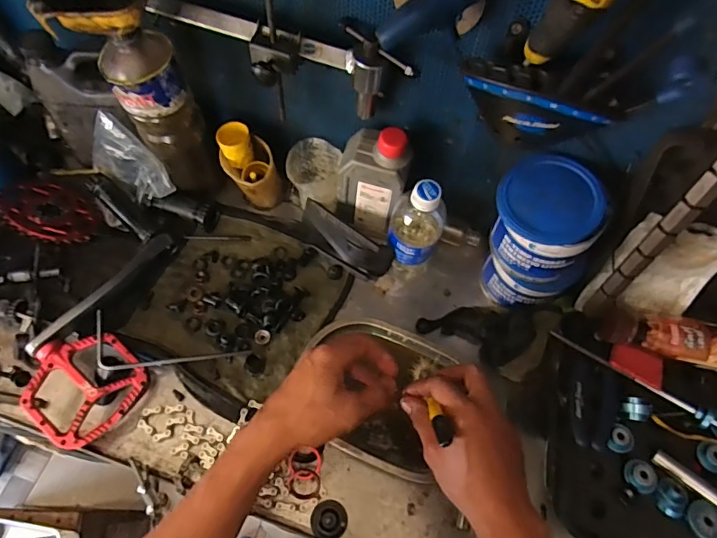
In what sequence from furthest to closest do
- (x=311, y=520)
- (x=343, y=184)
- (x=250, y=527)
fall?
(x=250, y=527)
(x=343, y=184)
(x=311, y=520)

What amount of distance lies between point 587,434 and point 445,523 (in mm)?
179

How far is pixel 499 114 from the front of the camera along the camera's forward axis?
45.2 cm

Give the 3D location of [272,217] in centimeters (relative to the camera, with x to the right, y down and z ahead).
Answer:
(-11.8, -7.1, 66.8)

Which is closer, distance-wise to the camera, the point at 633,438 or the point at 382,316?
the point at 633,438

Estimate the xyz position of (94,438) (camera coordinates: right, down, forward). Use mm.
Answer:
(-284, 183, 524)

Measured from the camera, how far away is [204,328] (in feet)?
1.96

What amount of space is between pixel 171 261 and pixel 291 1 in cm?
35.7

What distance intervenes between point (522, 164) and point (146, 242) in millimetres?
459

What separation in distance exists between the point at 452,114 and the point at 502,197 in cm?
10.6

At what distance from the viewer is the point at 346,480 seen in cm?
53.7

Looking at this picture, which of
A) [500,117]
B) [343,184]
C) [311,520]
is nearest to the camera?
[500,117]

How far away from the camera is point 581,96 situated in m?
0.39

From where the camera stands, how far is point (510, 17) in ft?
1.34

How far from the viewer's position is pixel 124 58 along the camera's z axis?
48.8 cm

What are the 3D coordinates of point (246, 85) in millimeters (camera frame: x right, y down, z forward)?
(-133, -217, 575)

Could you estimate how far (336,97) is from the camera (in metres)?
0.54

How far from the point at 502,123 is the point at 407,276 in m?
0.26

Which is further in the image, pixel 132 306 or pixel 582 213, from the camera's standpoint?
pixel 132 306

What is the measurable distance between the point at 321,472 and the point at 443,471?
0.578 ft

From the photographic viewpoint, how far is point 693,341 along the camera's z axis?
520 millimetres

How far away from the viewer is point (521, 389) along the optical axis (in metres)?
0.58

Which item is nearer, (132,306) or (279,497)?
(279,497)
